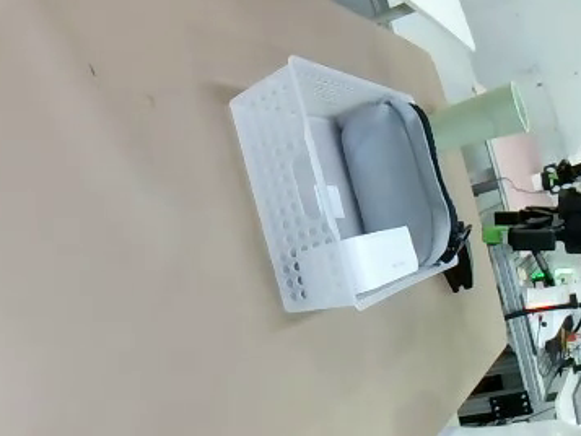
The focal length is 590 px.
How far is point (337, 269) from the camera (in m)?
0.467
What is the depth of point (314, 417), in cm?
51.2
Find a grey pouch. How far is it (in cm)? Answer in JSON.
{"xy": [388, 140], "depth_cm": 62.6}
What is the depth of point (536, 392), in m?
1.963
